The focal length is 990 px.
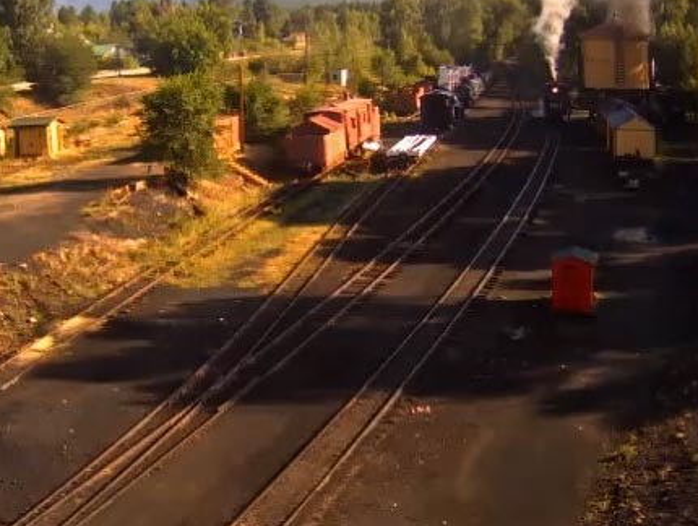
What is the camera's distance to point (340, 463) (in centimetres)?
1427

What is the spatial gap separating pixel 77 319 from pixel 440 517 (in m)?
11.3

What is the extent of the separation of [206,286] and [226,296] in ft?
3.58

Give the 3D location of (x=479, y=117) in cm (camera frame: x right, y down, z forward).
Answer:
(816, -909, 6241)

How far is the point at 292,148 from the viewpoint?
132 ft

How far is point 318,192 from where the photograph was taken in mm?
36662

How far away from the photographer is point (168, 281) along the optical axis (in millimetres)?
24648

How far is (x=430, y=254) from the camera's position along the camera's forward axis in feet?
89.0

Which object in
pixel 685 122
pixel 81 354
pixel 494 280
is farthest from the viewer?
pixel 685 122

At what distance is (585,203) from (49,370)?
2066cm

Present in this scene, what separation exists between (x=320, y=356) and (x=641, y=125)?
25.2 metres

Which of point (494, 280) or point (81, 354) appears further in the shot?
point (494, 280)

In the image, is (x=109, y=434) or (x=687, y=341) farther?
(x=687, y=341)

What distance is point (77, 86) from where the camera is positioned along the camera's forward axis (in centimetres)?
7801

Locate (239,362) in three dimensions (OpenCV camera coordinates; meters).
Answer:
(-2.09, 1.90, 18.72)

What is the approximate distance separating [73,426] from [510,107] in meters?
55.5

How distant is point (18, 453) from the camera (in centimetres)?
1497

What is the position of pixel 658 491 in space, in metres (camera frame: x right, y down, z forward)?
(4.17, 3.08, 13.39)

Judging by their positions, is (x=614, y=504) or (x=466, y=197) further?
(x=466, y=197)

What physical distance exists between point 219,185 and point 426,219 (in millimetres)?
9262

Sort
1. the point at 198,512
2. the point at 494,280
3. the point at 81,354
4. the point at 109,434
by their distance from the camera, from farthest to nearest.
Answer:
1. the point at 494,280
2. the point at 81,354
3. the point at 109,434
4. the point at 198,512

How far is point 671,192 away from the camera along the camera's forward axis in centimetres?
3513

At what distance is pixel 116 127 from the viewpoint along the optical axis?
6009 cm
